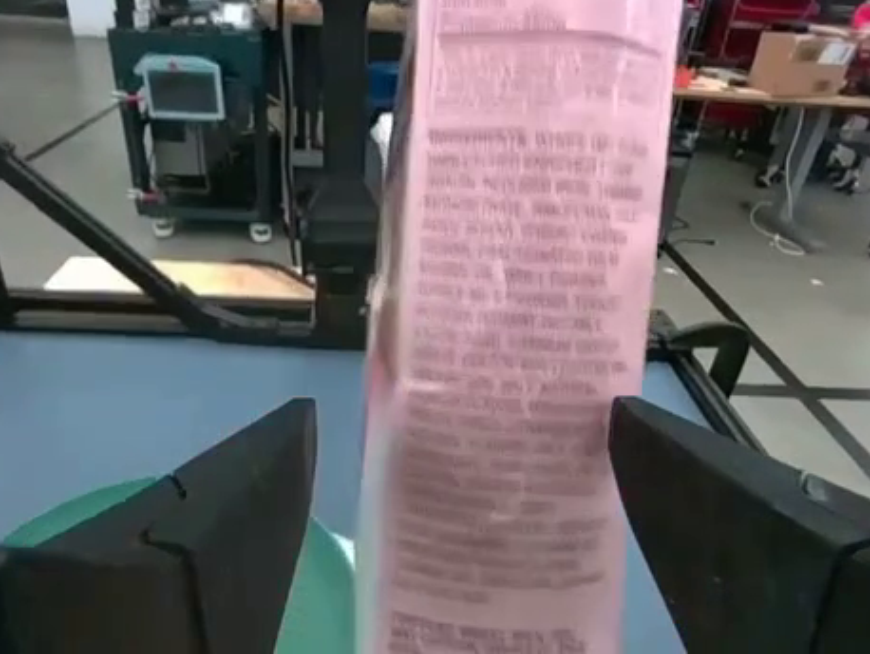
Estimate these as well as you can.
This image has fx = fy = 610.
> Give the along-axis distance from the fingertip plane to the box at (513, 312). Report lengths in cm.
1.2 centimeters
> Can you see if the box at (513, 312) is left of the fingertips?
no
